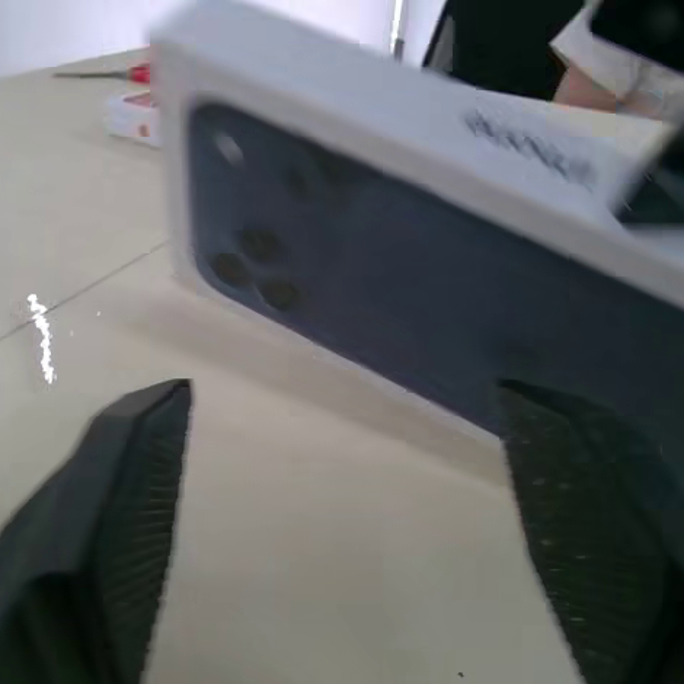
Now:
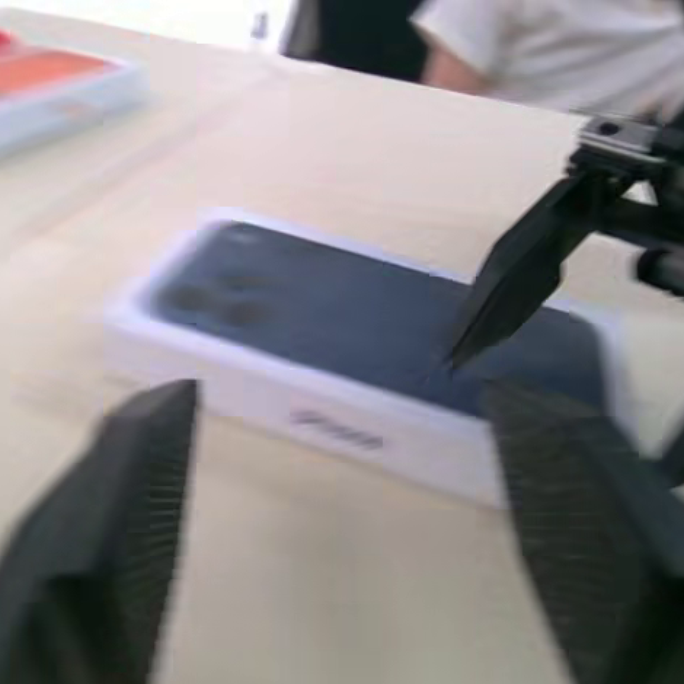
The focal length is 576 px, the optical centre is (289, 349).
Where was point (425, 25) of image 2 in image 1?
[560, 48]
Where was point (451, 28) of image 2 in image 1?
[586, 53]
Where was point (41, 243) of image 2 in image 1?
hidden
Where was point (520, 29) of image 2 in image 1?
hidden
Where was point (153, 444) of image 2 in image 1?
on the gripper
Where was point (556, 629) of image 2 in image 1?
on the gripper
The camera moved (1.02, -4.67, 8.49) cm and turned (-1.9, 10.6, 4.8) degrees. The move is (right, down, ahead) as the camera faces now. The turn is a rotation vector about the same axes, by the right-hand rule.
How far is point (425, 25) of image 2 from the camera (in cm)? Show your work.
Same point in image 1: (560, 48)
Lens distortion: small
With the camera's turn undone = (560, 48) rotated by (1.9, -10.6, -4.8) degrees = (418, 26)
Parallax in x = 418 - 425 = -7 px, too small to triangulate
Estimated depth ≈ 90.0 cm
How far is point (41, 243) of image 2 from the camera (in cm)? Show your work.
Same point in image 1: hidden, so can't triangulate
Estimated depth ≈ 28.2 cm
